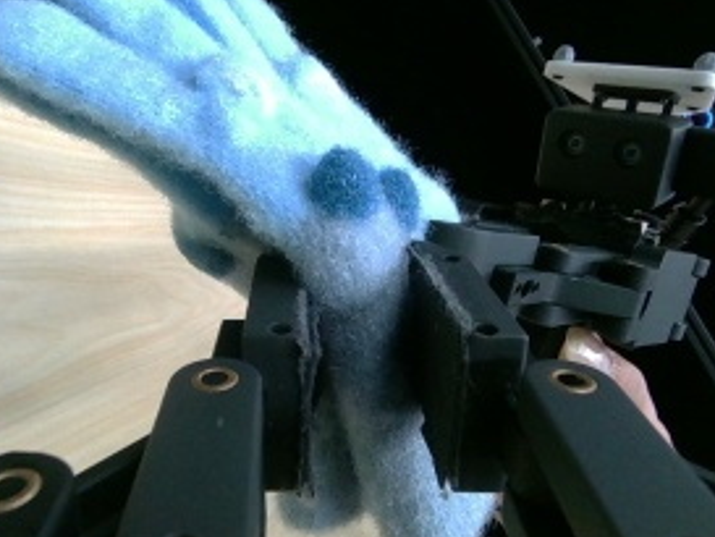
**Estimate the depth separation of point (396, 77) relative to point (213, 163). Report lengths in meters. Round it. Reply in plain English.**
Compared with point (213, 163), point (396, 77) is farther from the lens by 1.23 m.

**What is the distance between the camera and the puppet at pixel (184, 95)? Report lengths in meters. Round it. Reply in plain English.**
The puppet at pixel (184, 95) appears at a camera distance of 0.08 m.

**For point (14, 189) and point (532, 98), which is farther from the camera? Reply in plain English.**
Comparing how far point (14, 189) and point (532, 98) are from the camera, the farther is point (532, 98).

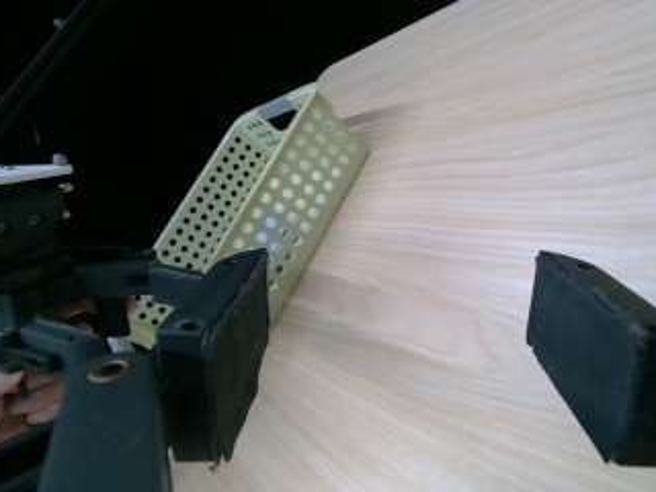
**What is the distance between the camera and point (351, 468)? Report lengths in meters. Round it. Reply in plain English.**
Point (351, 468) appears at a camera distance of 0.25 m.

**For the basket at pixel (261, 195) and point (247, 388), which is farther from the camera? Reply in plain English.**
Comparing how far the basket at pixel (261, 195) and point (247, 388) are from the camera, the farther is the basket at pixel (261, 195).

